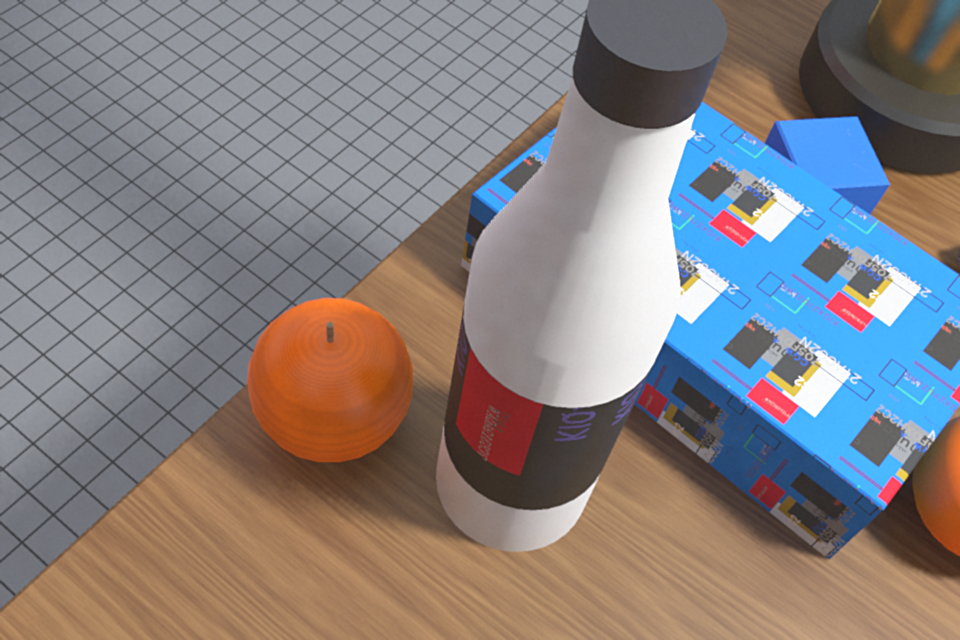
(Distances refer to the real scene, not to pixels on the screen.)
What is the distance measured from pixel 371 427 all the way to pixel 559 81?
43.75 inches

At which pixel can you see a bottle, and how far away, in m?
[576, 280], 0.266 m

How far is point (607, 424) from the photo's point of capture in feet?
1.049

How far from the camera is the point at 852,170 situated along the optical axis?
46.8 centimetres

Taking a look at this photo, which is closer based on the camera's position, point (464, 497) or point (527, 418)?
point (527, 418)

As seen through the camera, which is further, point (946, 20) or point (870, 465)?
point (946, 20)

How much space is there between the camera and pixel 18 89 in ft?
4.293

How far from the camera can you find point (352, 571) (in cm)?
38.6

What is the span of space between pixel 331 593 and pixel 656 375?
149 millimetres

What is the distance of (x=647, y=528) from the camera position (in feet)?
1.339

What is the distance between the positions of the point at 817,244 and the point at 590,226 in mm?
206

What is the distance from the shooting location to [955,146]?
50.8cm

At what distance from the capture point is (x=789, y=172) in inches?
17.69

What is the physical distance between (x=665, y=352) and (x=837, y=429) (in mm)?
68

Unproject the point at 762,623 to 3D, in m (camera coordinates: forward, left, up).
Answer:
(0.392, -0.105, -0.113)

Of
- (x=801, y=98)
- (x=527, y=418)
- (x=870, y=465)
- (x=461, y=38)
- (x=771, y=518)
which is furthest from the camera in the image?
(x=461, y=38)

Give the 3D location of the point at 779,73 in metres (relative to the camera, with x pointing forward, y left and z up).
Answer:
(0.558, -0.159, 0.131)

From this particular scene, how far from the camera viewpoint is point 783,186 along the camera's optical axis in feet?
1.458
